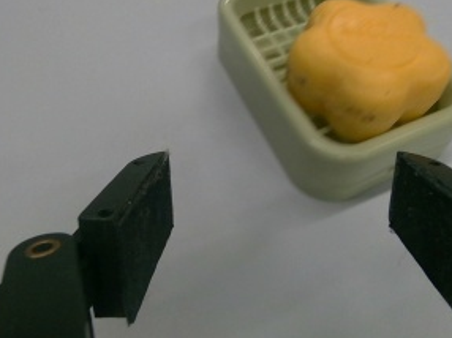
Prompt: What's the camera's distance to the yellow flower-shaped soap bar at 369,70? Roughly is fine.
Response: 5 inches

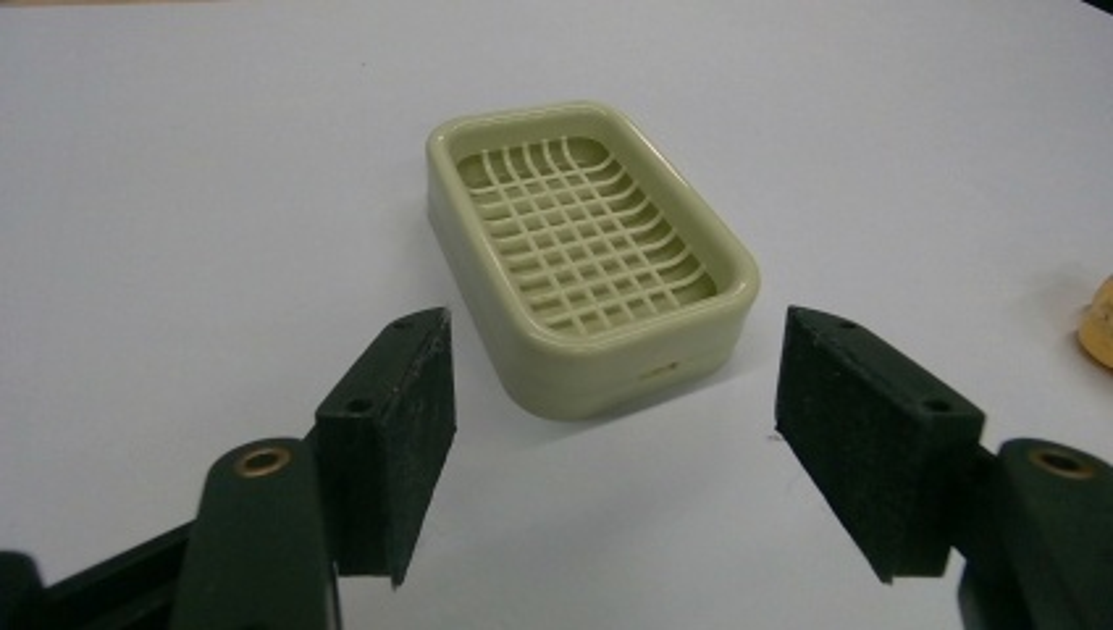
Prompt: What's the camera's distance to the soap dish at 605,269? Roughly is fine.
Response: 8 inches

